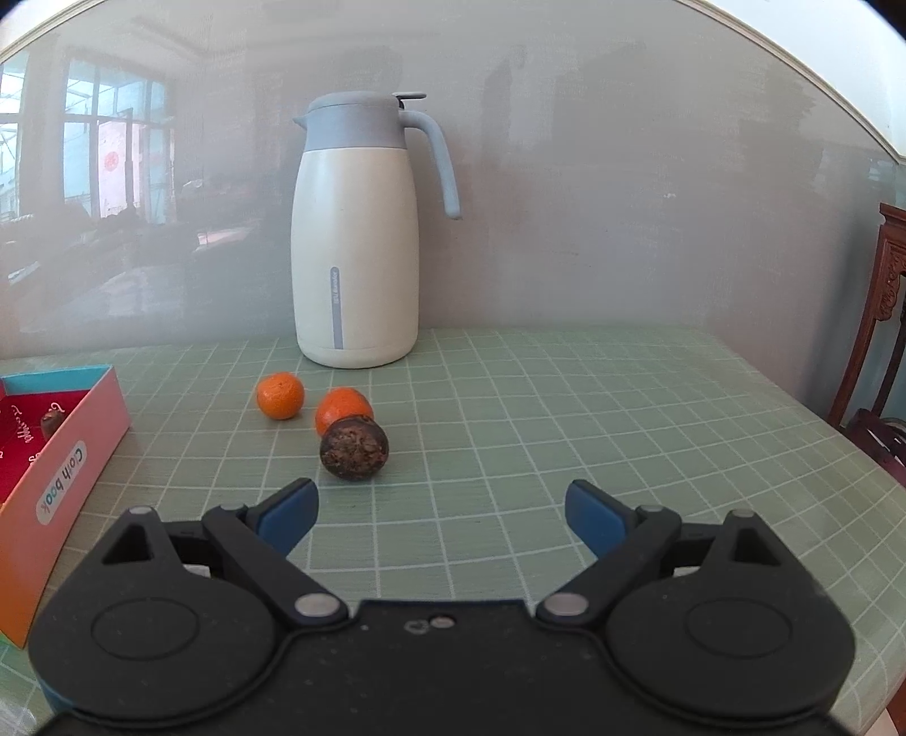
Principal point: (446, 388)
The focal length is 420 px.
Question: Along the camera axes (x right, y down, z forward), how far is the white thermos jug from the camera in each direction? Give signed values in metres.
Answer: (-0.079, -0.129, 0.354)

